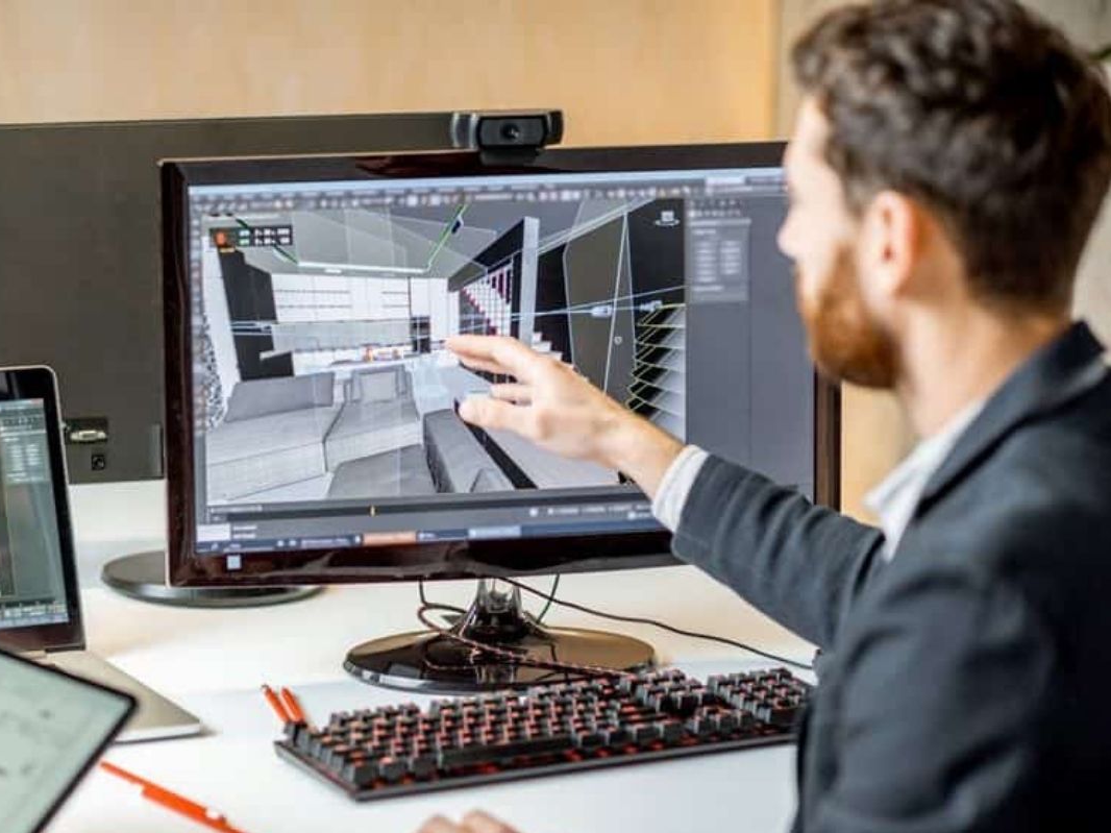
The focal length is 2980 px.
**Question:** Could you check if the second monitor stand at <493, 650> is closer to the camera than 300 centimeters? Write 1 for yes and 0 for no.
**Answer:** 1

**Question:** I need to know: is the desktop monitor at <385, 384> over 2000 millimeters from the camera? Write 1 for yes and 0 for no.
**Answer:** 1

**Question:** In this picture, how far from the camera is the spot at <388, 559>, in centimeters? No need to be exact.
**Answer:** 254 centimeters

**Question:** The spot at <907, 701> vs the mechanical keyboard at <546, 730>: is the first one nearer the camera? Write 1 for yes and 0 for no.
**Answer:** 1

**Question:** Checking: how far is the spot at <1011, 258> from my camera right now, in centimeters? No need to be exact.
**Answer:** 201 centimeters

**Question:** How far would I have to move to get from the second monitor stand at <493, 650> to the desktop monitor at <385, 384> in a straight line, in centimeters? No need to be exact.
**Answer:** 25 centimeters

